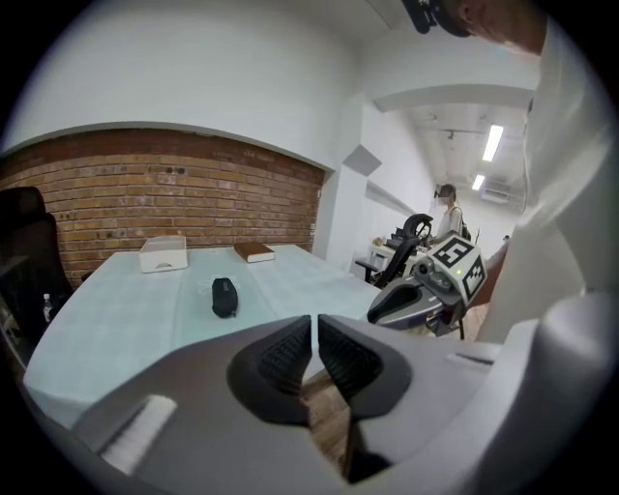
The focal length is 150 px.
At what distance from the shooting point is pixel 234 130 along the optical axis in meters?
0.61

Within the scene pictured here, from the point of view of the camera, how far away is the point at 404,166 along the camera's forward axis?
6.424 ft

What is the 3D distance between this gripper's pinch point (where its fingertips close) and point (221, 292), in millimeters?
358

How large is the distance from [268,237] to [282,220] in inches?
6.73

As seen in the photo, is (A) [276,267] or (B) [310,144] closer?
(A) [276,267]

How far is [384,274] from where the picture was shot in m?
0.75

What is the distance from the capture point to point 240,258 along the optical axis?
28.56 inches

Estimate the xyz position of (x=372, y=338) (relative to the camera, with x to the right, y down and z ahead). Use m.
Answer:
(0.032, 0.048, 0.065)

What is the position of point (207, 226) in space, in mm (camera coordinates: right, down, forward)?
(-639, -120, 788)

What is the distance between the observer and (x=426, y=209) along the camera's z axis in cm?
340.5

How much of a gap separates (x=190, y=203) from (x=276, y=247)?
62.3 cm

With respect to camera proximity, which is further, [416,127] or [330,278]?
[416,127]

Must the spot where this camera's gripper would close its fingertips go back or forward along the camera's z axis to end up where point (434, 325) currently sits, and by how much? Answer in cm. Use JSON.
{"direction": "forward", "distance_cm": 7.7}

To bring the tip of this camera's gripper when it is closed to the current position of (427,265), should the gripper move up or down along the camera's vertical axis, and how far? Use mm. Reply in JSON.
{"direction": "up", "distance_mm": 22}

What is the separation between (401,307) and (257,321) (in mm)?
339

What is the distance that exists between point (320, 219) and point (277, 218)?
1.321 ft

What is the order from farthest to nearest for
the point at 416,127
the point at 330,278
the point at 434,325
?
the point at 416,127 → the point at 330,278 → the point at 434,325

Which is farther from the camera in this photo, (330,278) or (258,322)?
(330,278)

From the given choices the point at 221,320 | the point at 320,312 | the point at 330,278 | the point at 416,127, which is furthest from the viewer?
the point at 416,127

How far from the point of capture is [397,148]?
170.6 centimetres

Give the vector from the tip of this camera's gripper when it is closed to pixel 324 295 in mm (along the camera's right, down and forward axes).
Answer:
(43, 131, 417)

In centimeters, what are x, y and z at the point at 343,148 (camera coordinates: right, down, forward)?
(26.2, -78.3, 102.4)

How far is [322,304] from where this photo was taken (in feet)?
1.56

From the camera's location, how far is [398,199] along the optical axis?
6.676 ft

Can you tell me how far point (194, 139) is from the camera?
58.7cm

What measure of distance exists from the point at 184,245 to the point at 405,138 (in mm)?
3033

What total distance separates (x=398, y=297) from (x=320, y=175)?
48.15 inches
